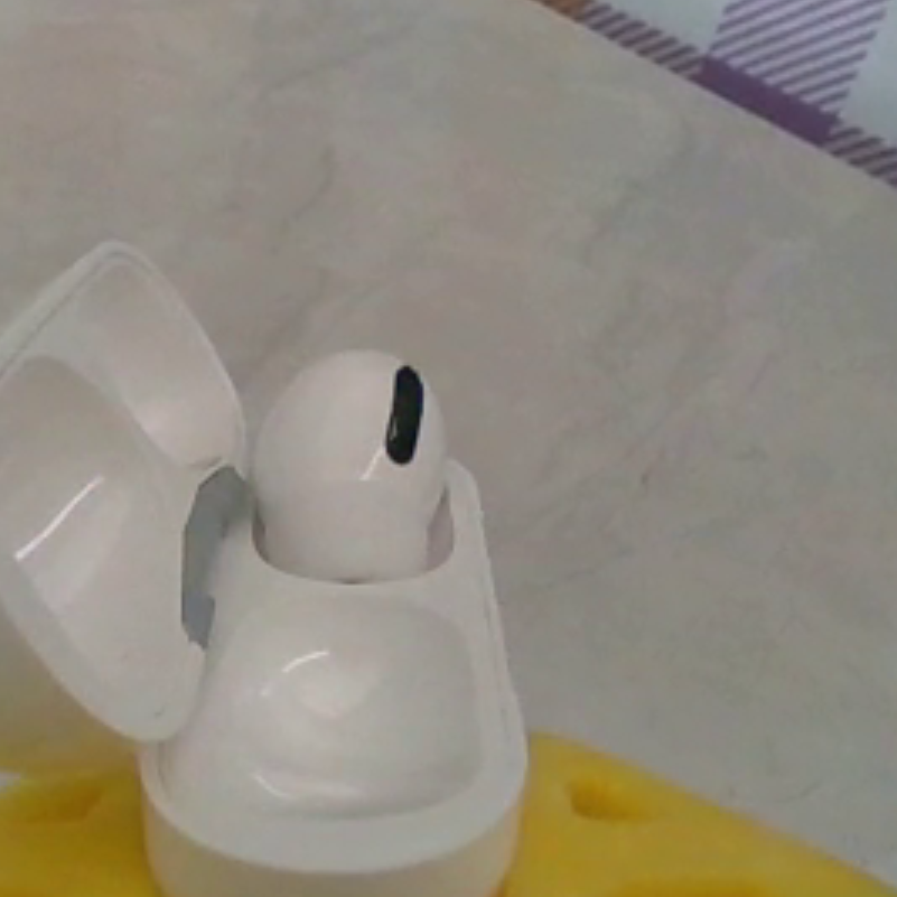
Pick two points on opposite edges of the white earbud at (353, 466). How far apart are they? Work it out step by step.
Real size ≈ 1.4 cm
Endpoints: (253, 466), (445, 466)
Size in the image = 445 - 253 = 192 px
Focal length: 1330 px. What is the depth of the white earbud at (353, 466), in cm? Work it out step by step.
Distance = focal length * real size / size in the image = 1330 * 1.4 / 192 = 9.7 cm
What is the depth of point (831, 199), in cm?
65.5
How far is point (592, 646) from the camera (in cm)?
39.8
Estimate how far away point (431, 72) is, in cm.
68.6
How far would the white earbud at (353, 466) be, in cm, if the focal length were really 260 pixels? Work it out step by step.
Distance = focal length * real size / size in the image = 260 * 1.4 / 192 = 1.9 cm
